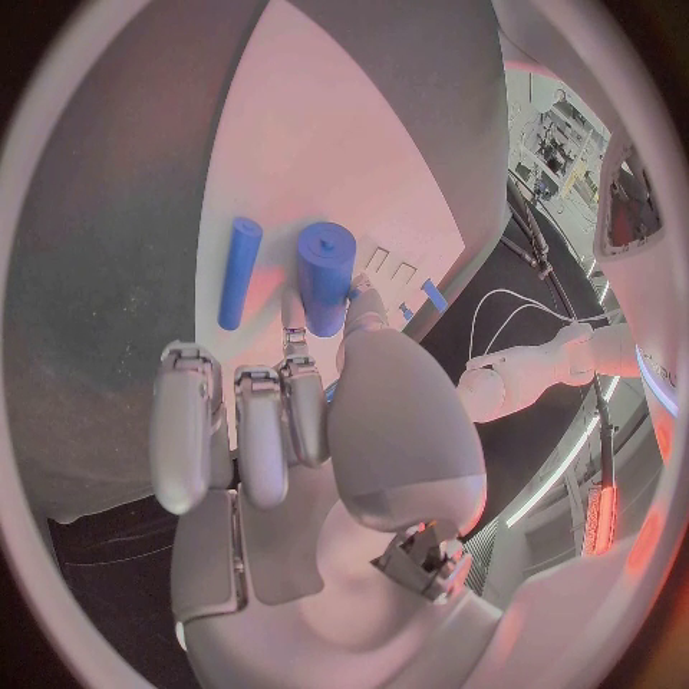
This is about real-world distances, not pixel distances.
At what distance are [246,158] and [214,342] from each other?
0.315 ft

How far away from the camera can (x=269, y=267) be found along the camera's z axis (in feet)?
0.358

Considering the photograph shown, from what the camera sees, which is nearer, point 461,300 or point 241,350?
point 241,350

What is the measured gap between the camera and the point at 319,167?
84 mm

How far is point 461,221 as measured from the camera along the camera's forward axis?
8.84 inches

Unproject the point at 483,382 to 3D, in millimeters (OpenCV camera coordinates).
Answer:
(271, 58, 302)

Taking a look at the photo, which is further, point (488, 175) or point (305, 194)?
point (488, 175)

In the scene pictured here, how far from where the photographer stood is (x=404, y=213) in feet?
0.477

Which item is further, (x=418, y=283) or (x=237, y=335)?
(x=418, y=283)

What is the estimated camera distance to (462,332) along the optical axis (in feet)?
2.270

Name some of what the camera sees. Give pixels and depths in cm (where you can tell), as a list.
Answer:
- slim blue rod [238, 270]: 8.2 cm
- short blue cylinder [326, 277]

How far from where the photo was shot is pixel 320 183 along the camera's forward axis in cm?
9.0

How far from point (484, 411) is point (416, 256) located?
27.4cm

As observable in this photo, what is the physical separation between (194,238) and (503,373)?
0.463 metres

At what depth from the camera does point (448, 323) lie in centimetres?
72.3

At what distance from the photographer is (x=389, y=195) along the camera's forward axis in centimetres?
12.4

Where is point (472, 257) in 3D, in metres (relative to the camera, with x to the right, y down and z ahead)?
(0.343, -0.175, 0.406)

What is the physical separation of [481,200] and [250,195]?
32.4cm
